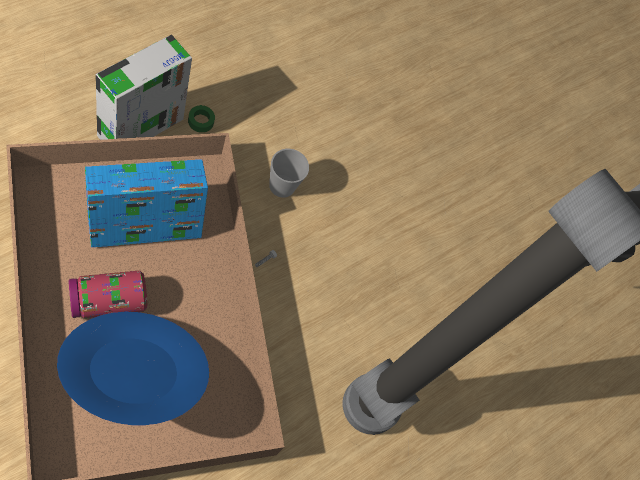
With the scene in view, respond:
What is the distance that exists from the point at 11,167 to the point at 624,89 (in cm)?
137.6

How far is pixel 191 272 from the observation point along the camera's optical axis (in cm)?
154.5

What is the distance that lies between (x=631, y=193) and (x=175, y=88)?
2.808 ft

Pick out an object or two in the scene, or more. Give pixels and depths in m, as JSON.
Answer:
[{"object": "box", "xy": [145, 202], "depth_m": 1.435}]

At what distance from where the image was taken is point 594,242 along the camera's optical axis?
925 mm

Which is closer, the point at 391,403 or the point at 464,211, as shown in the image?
the point at 391,403

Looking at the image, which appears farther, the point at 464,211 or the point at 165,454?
the point at 464,211

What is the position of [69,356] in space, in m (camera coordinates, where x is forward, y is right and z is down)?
(1.340, -0.400, 0.186)

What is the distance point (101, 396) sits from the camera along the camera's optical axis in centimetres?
130.5

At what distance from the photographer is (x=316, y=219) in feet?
5.421

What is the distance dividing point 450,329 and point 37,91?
3.124 ft

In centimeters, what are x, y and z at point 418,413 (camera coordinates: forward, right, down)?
(153.5, 18.0, 31.7)

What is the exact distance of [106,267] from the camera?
4.963 feet

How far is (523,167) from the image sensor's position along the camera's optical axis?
181.8cm

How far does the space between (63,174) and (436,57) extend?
2.818 ft

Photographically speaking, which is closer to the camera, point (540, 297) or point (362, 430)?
point (540, 297)

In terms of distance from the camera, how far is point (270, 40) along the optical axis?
180.7 cm

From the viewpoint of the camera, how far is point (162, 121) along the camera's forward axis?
161.9 centimetres
